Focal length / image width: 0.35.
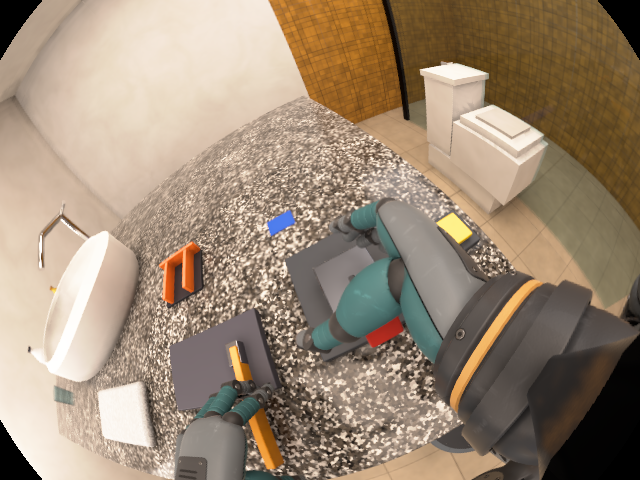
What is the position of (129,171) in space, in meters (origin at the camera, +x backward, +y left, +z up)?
(-1.514, 1.854, 0.667)

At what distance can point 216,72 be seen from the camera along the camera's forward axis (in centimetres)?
130.5

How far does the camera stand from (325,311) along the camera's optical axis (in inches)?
10.32

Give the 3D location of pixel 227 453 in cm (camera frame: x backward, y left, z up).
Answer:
(-8.9, 6.2, -14.2)

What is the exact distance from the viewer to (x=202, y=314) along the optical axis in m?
0.337

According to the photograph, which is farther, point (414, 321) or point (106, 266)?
point (106, 266)

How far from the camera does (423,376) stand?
0.648 feet

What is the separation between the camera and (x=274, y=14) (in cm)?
108.6

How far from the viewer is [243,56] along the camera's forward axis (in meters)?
1.291

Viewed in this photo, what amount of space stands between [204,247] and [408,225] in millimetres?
441

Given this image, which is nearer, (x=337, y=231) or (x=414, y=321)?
(x=414, y=321)

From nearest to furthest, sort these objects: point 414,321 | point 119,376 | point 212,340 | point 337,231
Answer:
1. point 414,321
2. point 337,231
3. point 212,340
4. point 119,376

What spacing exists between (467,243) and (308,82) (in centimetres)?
204.1

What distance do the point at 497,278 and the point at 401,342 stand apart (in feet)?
0.660

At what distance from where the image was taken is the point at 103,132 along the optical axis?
1.124 meters

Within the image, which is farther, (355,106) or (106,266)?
(355,106)

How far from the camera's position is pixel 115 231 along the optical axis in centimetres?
76.6

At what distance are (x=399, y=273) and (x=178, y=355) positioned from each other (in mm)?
381

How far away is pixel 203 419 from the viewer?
0.115 m

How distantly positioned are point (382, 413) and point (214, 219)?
1.613ft

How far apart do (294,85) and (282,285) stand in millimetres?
1977

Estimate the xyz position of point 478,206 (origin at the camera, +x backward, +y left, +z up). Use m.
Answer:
(-1.188, -1.046, 0.221)

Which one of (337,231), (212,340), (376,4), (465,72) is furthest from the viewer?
(376,4)
